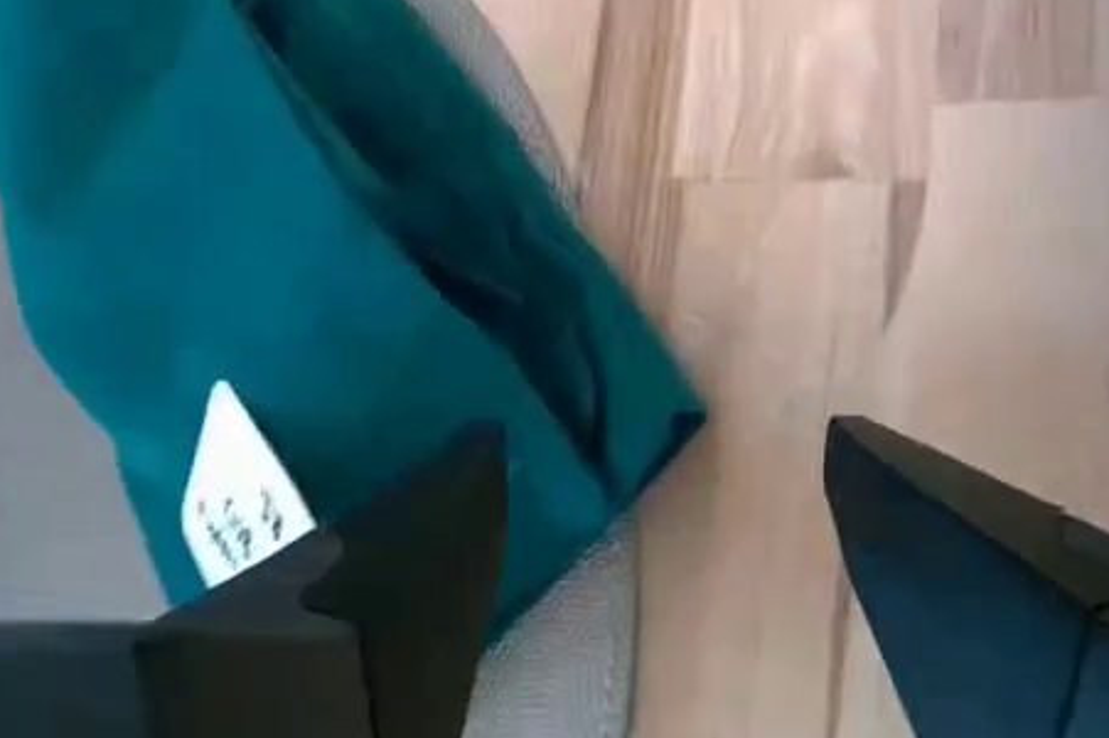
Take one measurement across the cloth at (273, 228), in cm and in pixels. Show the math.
Actual span ≈ 10.6 cm
Edge pixels: (63, 377), (472, 88)
Apparent span = √((472 - 63)² + (377 - 88)²) = 501 px
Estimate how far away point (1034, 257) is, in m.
0.121
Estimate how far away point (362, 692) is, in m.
0.055
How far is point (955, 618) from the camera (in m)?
0.076
